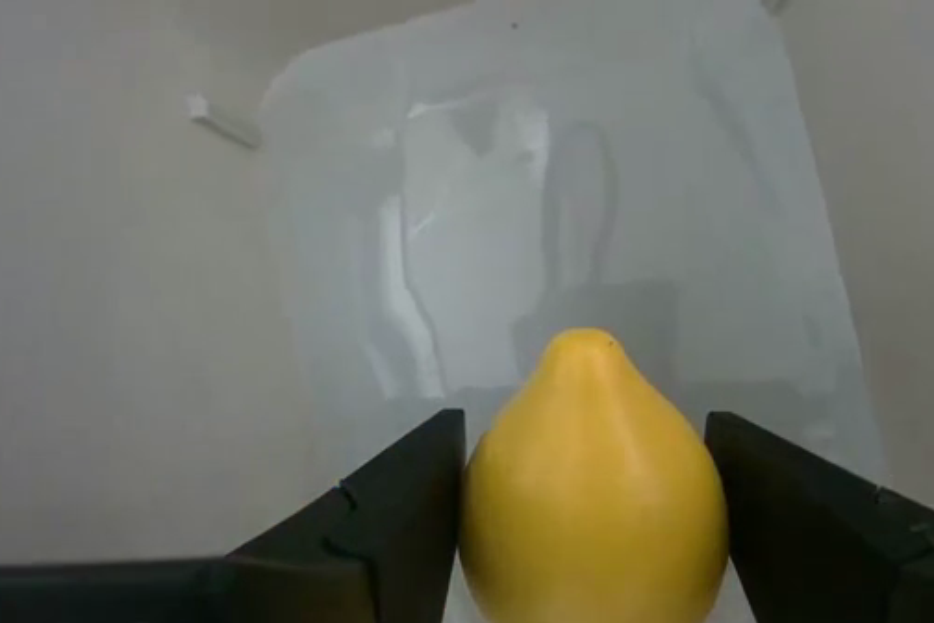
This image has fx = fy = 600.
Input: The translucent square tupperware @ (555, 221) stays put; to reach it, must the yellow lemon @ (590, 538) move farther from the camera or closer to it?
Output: Farther
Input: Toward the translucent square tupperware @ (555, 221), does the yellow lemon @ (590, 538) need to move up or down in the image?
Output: Up
